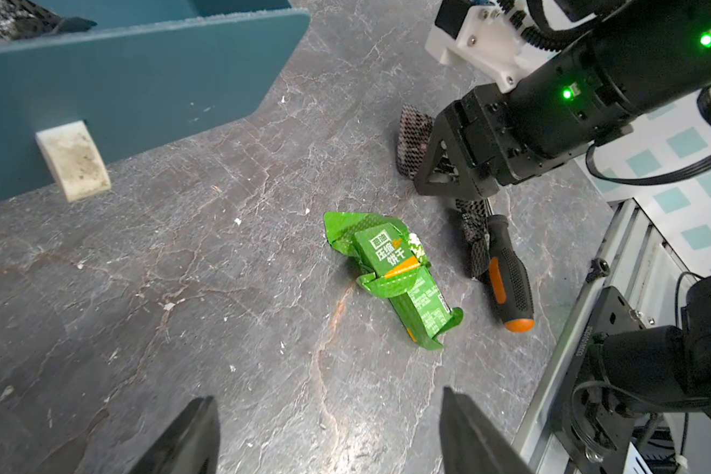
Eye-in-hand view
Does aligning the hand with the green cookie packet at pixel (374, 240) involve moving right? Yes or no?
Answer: yes
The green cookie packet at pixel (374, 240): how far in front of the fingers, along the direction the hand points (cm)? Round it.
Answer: 16
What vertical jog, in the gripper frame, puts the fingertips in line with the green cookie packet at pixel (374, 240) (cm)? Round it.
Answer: down: 4
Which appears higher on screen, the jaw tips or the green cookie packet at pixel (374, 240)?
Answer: the green cookie packet at pixel (374, 240)
